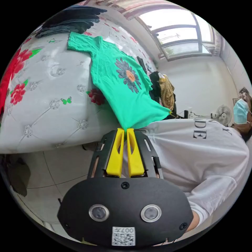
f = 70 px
Please report the distance between the lens and the spot at <115, 191>. No need to be exact. -> That's 4 cm.
Work out whether the spot at <182, 111> or the spot at <109, 119> is the more distant one. -> The spot at <182, 111>.
How distant is the spot at <158, 69> from the spot at <172, 98>? No need to be exact. -> Looks like 177 cm.
